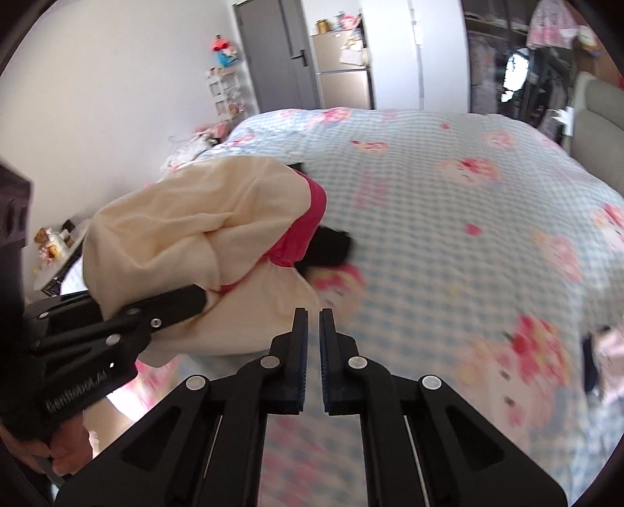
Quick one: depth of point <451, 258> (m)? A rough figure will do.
0.37 m.
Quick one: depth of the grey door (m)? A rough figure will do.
2.11 m.
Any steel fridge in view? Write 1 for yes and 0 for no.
1
